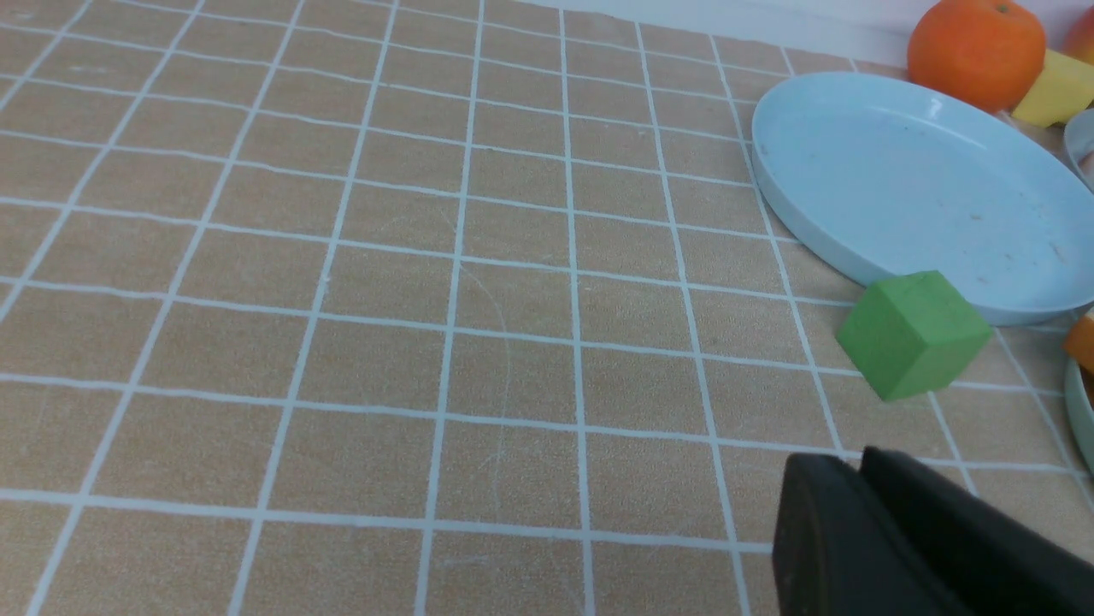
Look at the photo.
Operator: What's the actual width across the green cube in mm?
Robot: It measures about 46 millimeters.
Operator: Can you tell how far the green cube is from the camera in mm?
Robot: It's about 279 millimeters away.
